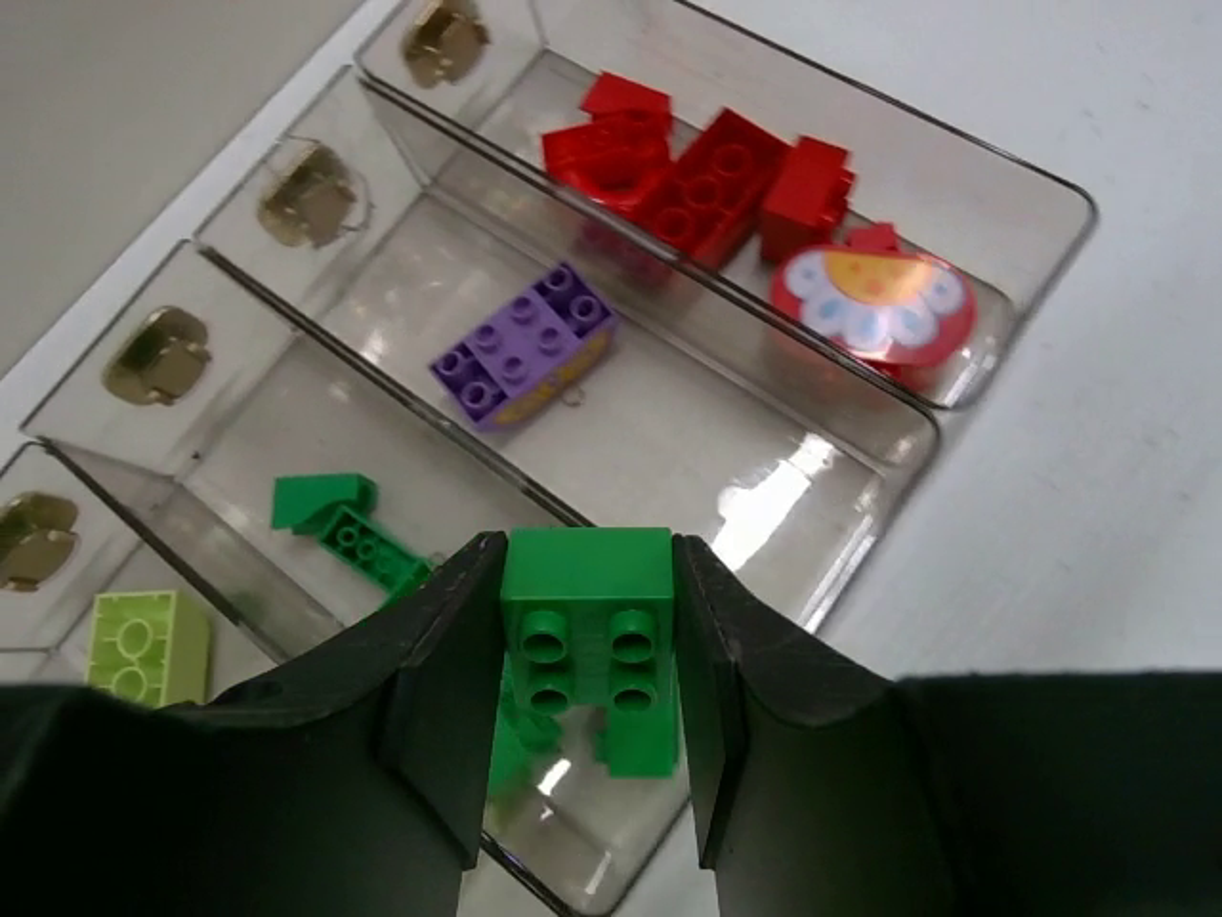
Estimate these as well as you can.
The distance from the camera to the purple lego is 26 cm.
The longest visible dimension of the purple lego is 6 cm.
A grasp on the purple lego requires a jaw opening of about 4 cm.
